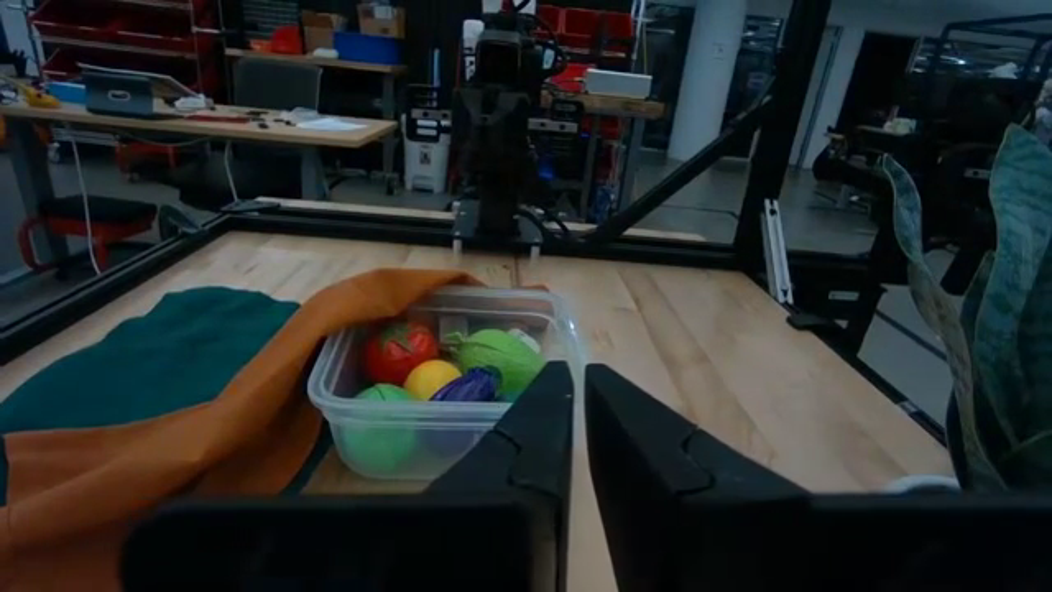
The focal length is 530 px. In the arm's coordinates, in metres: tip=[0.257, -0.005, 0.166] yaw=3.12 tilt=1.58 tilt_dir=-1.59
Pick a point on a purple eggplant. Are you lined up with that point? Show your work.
Purple eggplant: pixel (472, 387)
Where the gripper would land if lowered straight down: below the picture
Error right in the picture ≈ -0.033 m
Error up in the picture ≈ 0.200 m
Picture right, in the arm's axes = (cos(yaw), sin(yaw)) = (cos(3.12), sin(3.12)) = (-1.000, 0.022)
Picture up, in the arm's axes = (-sin(yaw), cos(yaw)) = (-0.022, -1.000)
Move = error right × picture right + error up × picture up = -0.033 × (-1.000, 0.022) + 0.200 × (-0.022, -1.000) = (0.029, -0.201) m
New position = tip + move = (0.257, -0.005) + (0.029, -0.201) = (0.286, -0.206) m
Length of the move = √(0.029² + (-0.201)²) = 0.203 m
Lined up (within 0.02 m)? 0.203 ≥ 0.02, so no
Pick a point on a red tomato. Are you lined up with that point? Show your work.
Red tomato: pixel (398, 352)
Where the gripper would land if lowered straight down: below the picture
Error right in the picture ≈ -0.090 m
Error up in the picture ≈ 0.249 m
Picture right, in the arm's axes = (cos(yaw), sin(yaw)) = (cos(3.12), sin(3.12)) = (-1.000, 0.022)
Picture up, in the arm's axes = (-sin(yaw), cos(yaw)) = (-0.022, -1.000)
Move = error right × picture right + error up × picture up = -0.090 × (-1.000, 0.022) + 0.249 × (-0.022, -1.000) = (0.085, -0.251) m
New position = tip + move = (0.257, -0.005) + (0.085, -0.251) = (0.342, -0.256) m
Length of the move = √(0.085² + (-0.251)²) = 0.265 m
Lined up (within 0.02 m)? 0.265 ≥ 0.02, so no
